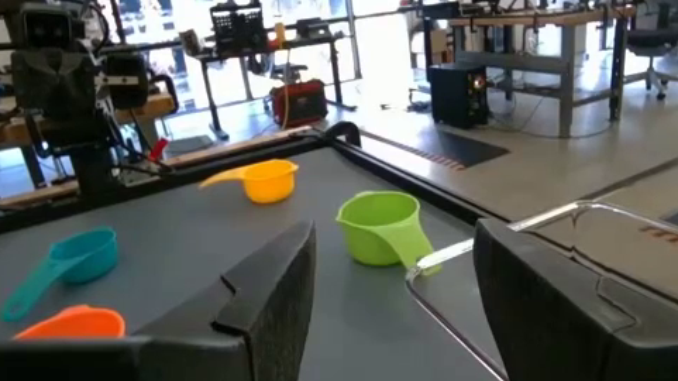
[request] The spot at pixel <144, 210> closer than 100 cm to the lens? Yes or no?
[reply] Yes.
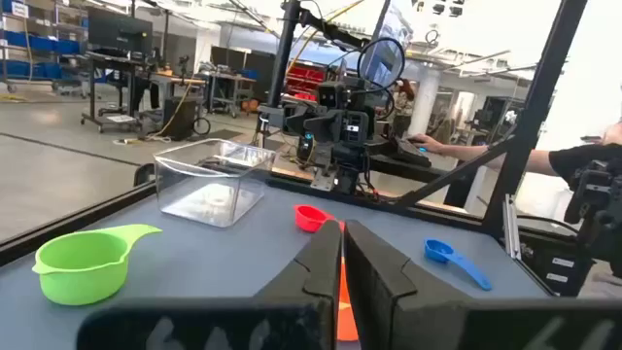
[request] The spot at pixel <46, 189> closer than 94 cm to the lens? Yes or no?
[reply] No.
